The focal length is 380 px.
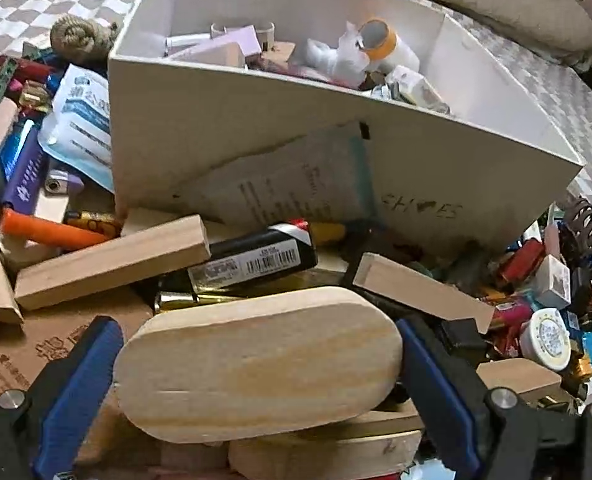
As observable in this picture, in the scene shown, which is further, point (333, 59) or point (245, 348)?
point (333, 59)

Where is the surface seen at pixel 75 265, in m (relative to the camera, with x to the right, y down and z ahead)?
(-0.098, 0.013, 0.150)

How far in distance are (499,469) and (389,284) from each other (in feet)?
0.428

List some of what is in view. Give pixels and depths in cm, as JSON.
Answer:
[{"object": "oval wooden block", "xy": [258, 366], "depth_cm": 10.0}]

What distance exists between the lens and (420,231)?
24.9 cm

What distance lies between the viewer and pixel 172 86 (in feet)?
0.461

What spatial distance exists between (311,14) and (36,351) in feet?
1.266

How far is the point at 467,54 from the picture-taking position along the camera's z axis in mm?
342

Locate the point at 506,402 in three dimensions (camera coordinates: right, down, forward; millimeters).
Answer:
(49, 37, 72)

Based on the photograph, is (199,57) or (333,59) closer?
(199,57)

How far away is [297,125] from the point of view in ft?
0.546

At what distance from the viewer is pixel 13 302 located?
13.2 centimetres

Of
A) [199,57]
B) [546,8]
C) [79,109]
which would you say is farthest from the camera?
[546,8]

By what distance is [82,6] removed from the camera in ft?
1.196

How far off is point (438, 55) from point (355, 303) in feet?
1.304

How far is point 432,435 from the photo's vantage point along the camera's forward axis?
83mm

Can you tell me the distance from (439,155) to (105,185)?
0.192m

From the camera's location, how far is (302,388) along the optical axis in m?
0.102
